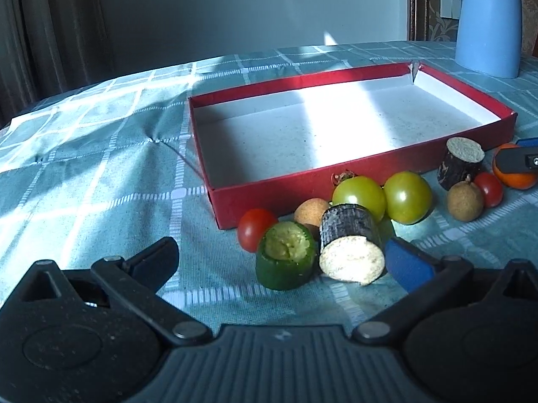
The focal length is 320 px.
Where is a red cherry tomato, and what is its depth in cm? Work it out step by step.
Pixel: (257, 220)
Endpoints: (240, 245), (266, 210)
Span in pixels = sqrt((266 - 240)^2 + (245 - 210)^2) = 44 px
Real span ≈ 2.6 cm
Distance = focal length * real span / span in pixels = 320 * 2.6 / 44 = 18.9 cm
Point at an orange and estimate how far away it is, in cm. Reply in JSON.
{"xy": [524, 180], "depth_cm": 19.2}
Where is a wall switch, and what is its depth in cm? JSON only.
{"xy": [447, 0], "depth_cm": 91.2}
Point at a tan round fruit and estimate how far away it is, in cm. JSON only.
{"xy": [463, 201], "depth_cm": 18.6}
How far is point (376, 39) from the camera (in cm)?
110.5
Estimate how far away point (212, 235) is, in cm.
20.2
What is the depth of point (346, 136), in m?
0.303
